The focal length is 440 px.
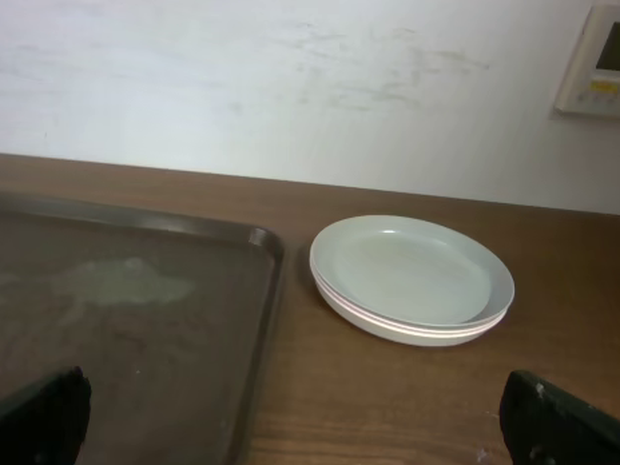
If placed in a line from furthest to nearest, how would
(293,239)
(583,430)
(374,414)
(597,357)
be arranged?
1. (293,239)
2. (597,357)
3. (374,414)
4. (583,430)

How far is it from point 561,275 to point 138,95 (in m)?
0.561

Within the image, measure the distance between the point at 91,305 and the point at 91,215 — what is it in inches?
6.09

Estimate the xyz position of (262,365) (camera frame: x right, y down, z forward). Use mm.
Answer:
(-35, 97, 314)

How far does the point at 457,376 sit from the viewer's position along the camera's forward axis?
339 mm

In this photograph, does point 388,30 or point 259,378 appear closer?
point 259,378

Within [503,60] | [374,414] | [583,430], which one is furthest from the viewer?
[503,60]

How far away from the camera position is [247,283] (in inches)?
15.88

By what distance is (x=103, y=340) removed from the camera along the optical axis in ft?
1.052

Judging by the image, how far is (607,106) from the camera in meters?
0.572

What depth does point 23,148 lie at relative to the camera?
1.955ft

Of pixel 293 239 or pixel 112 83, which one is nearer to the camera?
pixel 293 239

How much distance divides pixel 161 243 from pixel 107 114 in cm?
24.8

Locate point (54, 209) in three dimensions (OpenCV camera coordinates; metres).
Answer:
(-0.285, -0.026, 0.469)

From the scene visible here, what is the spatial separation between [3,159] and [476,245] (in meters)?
0.623

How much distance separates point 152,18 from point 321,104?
0.766ft

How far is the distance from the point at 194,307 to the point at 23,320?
0.429ft

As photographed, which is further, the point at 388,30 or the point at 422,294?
the point at 388,30

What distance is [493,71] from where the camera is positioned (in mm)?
556

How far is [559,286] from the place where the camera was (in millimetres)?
469

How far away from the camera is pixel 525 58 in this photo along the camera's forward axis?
1.799 feet

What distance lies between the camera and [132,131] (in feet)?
1.926

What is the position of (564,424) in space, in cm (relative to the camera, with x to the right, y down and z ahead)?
(4.3, 3.3, 7.5)
